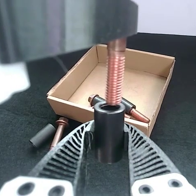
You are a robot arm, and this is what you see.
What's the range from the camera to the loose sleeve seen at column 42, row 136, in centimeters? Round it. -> Around 27 cm.
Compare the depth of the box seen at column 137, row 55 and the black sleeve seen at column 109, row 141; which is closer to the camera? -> The black sleeve is nearer.
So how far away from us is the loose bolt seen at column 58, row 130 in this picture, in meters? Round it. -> Somewhere near 0.27 m.
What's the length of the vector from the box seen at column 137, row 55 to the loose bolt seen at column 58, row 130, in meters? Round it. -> It's about 0.19 m.
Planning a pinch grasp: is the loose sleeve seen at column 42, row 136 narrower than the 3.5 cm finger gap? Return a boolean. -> true
